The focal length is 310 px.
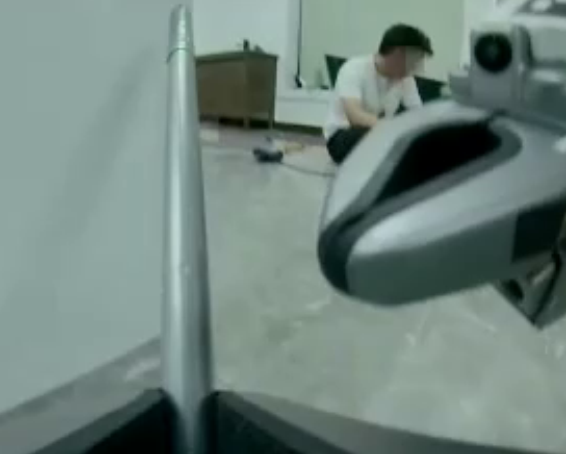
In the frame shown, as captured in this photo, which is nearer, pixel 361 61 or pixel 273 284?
pixel 273 284

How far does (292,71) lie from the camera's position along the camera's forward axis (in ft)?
9.873

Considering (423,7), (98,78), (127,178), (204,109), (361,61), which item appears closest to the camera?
(98,78)

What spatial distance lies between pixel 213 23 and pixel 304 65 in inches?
48.12

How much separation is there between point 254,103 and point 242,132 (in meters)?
0.356

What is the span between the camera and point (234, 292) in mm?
577

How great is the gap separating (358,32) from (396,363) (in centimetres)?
298.1

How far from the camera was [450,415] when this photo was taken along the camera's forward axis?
37.6 cm

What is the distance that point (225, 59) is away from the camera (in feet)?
9.140

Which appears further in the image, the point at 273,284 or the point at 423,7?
the point at 423,7

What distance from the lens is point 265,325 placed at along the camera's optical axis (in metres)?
0.502

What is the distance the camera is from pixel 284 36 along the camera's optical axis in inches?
113.83

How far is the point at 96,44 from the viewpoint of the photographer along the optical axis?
25.6cm

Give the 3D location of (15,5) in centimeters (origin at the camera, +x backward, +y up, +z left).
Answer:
(-17.3, 20.0, 21.0)

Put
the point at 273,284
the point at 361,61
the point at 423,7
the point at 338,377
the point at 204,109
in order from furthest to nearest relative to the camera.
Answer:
the point at 204,109, the point at 423,7, the point at 361,61, the point at 273,284, the point at 338,377

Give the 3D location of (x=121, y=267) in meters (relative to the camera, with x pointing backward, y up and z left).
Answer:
(-0.356, -0.051, 0.201)

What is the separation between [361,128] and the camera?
1536 millimetres

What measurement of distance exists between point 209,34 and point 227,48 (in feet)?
1.119

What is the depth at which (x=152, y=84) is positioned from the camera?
0.330 m

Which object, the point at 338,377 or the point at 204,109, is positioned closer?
the point at 338,377

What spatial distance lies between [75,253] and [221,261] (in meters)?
0.397

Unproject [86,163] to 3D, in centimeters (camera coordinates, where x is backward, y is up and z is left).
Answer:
(-28.2, 7.1, 20.1)

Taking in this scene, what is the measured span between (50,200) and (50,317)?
14.0 centimetres
